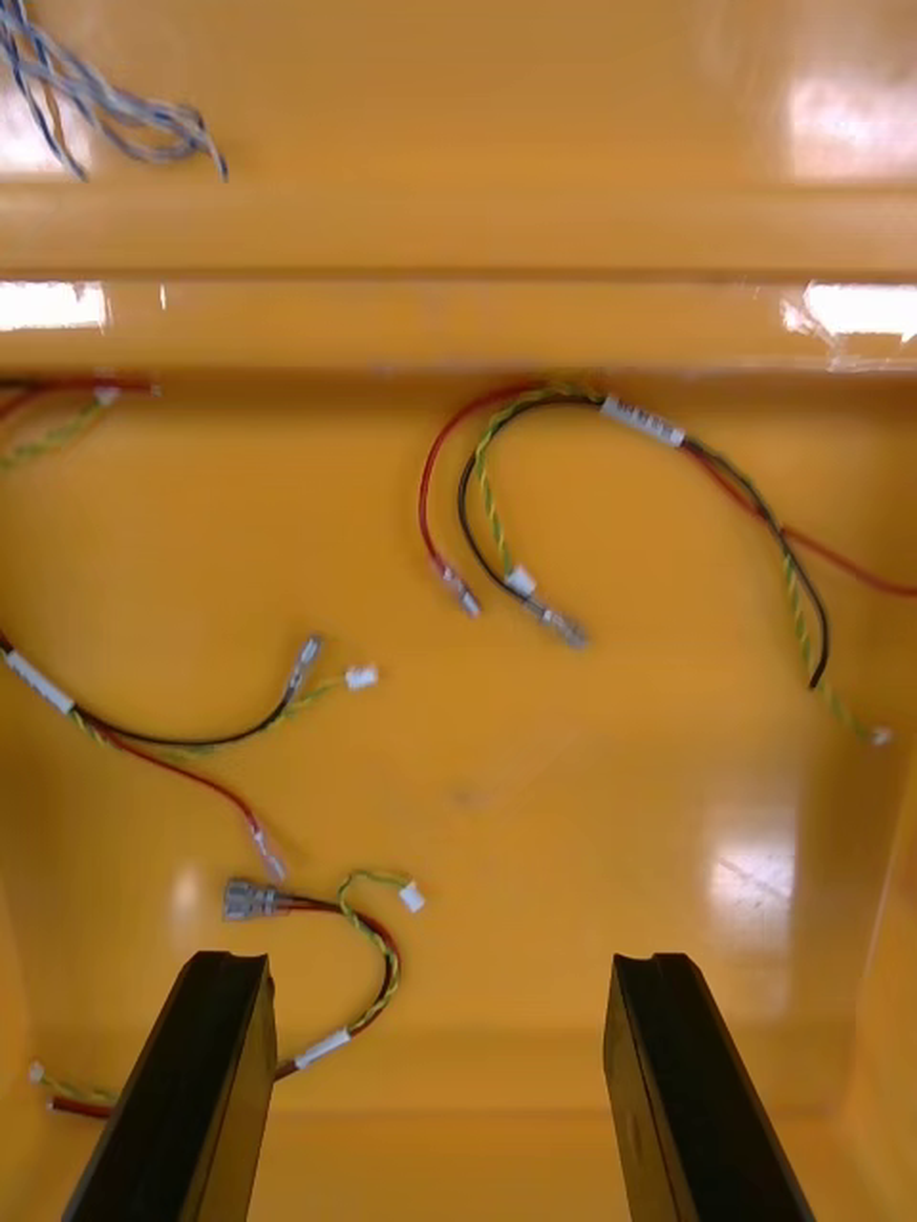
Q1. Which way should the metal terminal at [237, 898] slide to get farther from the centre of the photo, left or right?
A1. left

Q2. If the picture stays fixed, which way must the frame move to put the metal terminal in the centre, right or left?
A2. left

